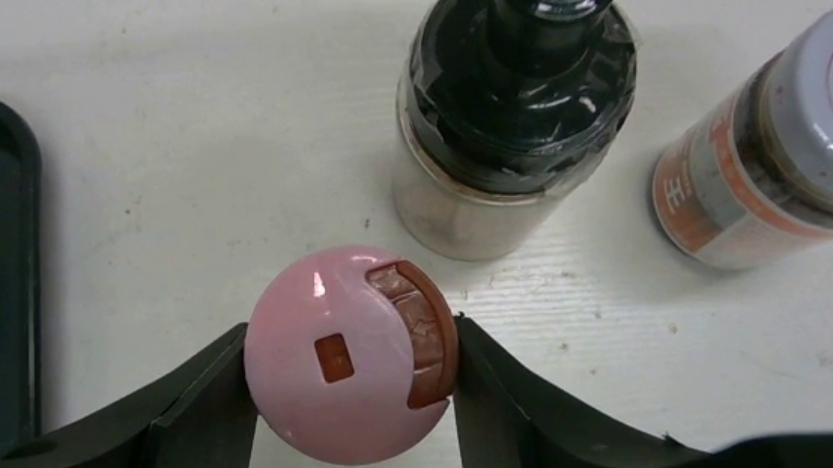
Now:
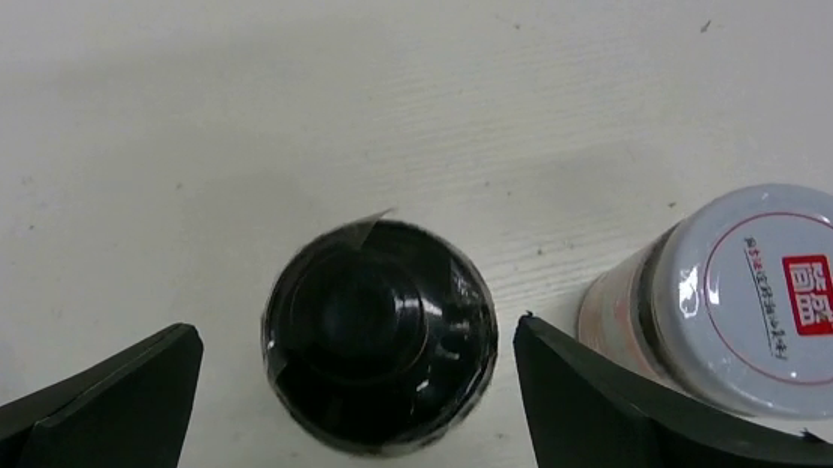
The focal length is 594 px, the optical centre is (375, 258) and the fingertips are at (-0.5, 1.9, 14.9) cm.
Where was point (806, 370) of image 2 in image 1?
out of view
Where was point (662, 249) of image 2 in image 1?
[768, 73]
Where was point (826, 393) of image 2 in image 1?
out of view
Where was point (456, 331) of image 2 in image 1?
[604, 62]
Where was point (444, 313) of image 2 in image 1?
[599, 40]
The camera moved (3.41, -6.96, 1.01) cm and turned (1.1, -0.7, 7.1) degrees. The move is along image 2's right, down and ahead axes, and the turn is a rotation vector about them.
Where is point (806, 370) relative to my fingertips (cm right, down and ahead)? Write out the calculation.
In image 1: out of view, so can't triangulate
Estimated depth: about 14.4 cm
Right of the camera: about 10.6 cm
Down from the camera: about 2.8 cm
Offset = (right, down, depth) - fingertips = (10.6, 2.8, 14.4) - (-0.5, 1.9, 14.9) = (11.1, 0.9, -0.5) cm
Between the fingers? no
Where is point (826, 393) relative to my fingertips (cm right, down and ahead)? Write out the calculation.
In image 1: out of view, so can't triangulate
Estimated depth: about 14.3 cm
Right of the camera: about 11.0 cm
Down from the camera: about 3.3 cm
Offset = (right, down, depth) - fingertips = (11.0, 3.3, 14.3) - (-0.5, 1.9, 14.9) = (11.5, 1.4, -0.6) cm
Between the fingers? no
